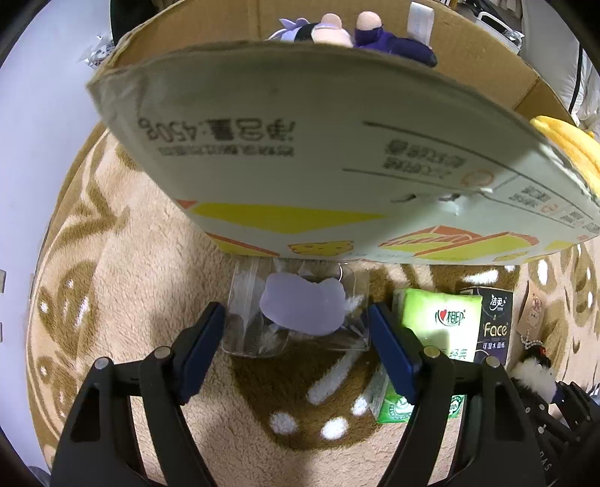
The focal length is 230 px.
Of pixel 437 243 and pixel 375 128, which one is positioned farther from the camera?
pixel 437 243

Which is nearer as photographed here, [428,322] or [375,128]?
[375,128]

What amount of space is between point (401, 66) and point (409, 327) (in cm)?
10.5

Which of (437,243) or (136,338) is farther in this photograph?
(136,338)

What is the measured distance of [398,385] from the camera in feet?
0.227

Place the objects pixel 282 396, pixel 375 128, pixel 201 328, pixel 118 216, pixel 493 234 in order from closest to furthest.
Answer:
pixel 375 128
pixel 493 234
pixel 201 328
pixel 282 396
pixel 118 216

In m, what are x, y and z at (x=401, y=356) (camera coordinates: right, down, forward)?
(0.039, 0.041, 0.072)

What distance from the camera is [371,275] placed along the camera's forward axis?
0.416 ft

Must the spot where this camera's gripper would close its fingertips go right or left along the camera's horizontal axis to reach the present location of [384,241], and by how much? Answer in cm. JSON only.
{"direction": "right", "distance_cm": 3.4}

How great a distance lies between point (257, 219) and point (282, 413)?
0.109m

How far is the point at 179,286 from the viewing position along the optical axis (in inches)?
4.81

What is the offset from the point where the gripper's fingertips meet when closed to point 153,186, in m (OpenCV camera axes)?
(-0.105, -0.077, 0.012)

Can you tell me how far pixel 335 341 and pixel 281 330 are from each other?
3.0 centimetres

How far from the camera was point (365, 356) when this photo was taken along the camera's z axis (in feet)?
0.382

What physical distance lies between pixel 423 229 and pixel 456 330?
0.069m

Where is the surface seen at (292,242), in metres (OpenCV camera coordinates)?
(-0.002, -0.001, 0.092)

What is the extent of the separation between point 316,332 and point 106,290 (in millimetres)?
145

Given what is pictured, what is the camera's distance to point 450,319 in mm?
94

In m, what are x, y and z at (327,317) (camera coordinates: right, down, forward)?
(0.015, 0.035, 0.108)

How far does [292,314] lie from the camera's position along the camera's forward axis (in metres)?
0.108

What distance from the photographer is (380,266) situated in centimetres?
12.9

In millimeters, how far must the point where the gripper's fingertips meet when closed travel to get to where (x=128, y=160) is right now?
190

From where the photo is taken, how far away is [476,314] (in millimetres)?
95

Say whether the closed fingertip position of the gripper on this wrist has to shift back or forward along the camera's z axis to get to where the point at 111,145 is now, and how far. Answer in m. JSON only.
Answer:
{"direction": "forward", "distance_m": 0.038}

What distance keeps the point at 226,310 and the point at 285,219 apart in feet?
0.248

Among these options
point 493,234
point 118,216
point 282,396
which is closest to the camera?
point 493,234

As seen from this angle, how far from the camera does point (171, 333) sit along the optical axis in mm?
114
